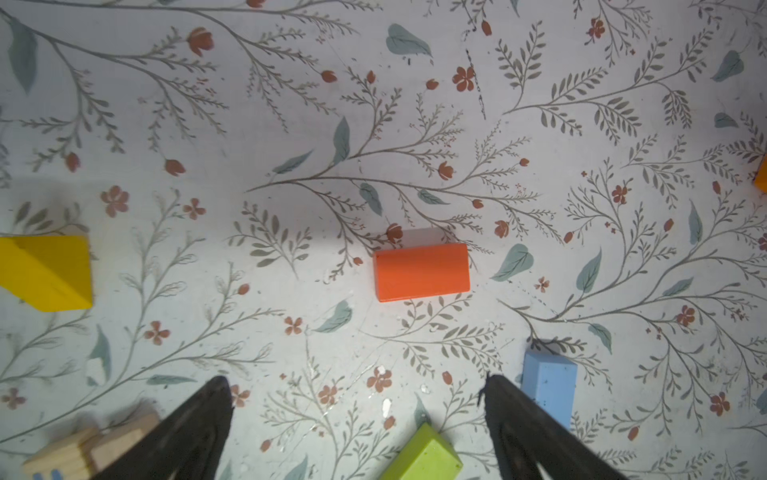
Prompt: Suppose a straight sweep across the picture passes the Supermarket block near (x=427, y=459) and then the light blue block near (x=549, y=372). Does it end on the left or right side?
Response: right

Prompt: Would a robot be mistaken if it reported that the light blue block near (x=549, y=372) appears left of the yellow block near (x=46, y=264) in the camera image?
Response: yes

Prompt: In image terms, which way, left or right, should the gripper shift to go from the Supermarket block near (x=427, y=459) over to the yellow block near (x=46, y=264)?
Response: left

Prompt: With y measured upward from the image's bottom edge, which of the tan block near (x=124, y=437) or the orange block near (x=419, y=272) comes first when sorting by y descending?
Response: the orange block

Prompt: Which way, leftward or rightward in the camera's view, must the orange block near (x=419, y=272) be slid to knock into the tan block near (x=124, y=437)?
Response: leftward

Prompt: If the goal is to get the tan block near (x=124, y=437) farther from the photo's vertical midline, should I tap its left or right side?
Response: right

